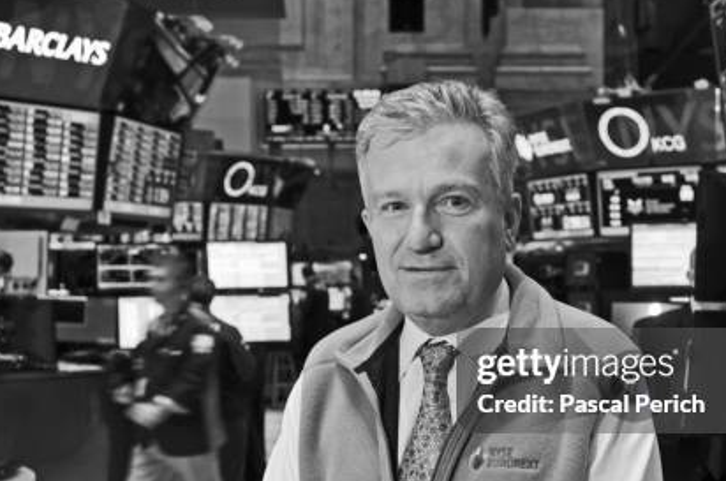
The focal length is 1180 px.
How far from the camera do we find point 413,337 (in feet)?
5.47

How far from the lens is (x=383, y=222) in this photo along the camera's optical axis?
1.55 m

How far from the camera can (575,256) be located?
11.0 metres

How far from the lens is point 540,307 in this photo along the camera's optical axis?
163cm

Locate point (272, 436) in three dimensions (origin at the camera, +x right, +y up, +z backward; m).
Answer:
(-0.95, -2.04, -12.31)

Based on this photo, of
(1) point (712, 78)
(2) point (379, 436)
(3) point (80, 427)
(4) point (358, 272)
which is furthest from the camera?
(1) point (712, 78)

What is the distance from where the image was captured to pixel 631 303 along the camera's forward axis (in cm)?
944

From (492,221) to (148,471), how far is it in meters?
4.79

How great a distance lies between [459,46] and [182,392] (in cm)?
1330

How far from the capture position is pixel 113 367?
7.17 meters

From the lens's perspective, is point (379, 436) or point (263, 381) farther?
point (263, 381)

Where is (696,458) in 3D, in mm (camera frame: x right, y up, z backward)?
(1043, -683, -3691)

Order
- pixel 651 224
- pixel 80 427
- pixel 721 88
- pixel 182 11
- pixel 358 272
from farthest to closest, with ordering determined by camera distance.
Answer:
pixel 358 272 → pixel 651 224 → pixel 182 11 → pixel 80 427 → pixel 721 88

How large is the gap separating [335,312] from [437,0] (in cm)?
559

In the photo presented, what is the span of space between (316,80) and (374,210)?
1732 centimetres

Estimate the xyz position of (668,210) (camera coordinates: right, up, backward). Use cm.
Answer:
(266, 26, -1030)

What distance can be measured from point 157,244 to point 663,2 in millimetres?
8571

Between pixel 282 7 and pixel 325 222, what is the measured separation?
35.3 ft

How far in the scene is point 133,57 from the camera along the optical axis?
7.74 metres

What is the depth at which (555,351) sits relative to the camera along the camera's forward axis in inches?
62.5

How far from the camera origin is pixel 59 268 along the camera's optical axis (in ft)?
32.8

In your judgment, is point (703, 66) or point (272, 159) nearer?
point (272, 159)

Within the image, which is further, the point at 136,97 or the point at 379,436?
the point at 136,97
